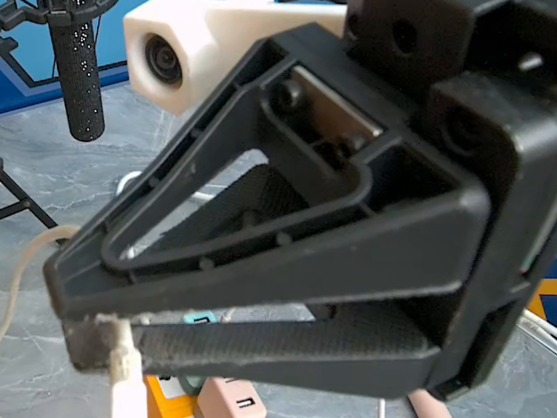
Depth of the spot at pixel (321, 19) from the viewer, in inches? 5.6
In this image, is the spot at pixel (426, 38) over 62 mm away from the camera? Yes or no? yes
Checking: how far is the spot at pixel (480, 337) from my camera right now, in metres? 0.147
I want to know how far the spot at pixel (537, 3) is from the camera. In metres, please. 0.103
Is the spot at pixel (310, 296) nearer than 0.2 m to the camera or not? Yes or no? yes
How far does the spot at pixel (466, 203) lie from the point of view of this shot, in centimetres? 9.5
